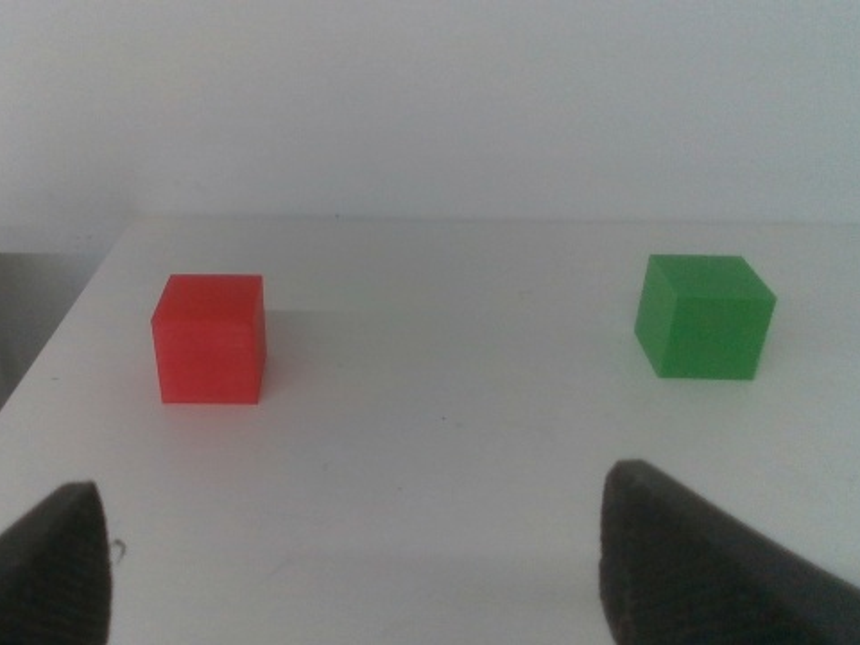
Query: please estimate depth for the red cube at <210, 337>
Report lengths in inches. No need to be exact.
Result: 16 in.
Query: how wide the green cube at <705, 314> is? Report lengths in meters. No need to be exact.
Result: 0.07 m.
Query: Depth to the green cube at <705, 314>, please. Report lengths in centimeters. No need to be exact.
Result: 42 cm.
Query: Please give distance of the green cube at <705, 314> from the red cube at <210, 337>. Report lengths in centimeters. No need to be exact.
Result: 25 cm.
